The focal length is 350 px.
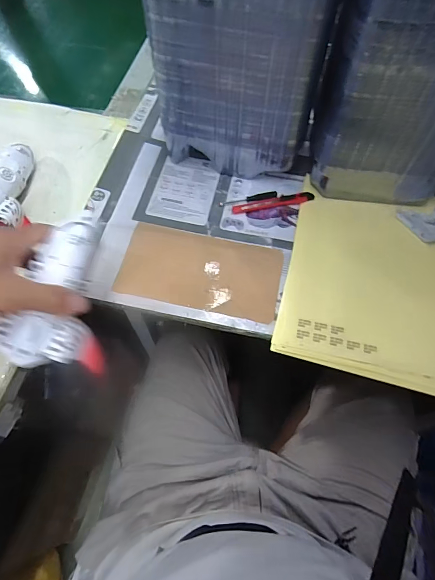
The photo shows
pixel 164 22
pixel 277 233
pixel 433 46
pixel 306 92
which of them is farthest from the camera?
pixel 277 233

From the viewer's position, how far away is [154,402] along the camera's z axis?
0.550 metres

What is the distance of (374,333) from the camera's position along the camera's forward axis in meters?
0.424

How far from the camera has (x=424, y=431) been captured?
92.6 cm

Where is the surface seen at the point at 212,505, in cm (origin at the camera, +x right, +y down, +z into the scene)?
(-0.6, 28.0, 45.5)

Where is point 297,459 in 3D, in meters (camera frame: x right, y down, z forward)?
(0.123, 0.262, 0.539)

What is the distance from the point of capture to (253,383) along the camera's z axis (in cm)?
104.9

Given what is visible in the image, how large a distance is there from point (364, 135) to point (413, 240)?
0.544 feet

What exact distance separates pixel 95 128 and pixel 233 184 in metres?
0.251

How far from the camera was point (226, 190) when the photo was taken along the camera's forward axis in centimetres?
53.1

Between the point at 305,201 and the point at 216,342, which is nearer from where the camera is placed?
the point at 305,201

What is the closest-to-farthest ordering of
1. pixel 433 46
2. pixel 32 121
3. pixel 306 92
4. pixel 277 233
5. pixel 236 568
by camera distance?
pixel 236 568 < pixel 433 46 < pixel 306 92 < pixel 277 233 < pixel 32 121

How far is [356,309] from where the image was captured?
0.441 metres

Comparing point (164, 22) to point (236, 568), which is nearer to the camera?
point (236, 568)

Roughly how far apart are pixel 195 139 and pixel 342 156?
208mm

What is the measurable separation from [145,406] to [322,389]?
0.325m

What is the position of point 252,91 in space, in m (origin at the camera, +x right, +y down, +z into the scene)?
(0.042, -0.233, 0.411)

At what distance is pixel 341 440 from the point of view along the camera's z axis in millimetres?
539

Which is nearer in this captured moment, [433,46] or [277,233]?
[433,46]

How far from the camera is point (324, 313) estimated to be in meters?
0.435

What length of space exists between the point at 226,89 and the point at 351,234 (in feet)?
0.823

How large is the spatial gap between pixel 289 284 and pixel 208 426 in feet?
0.820

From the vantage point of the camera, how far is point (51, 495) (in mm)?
780
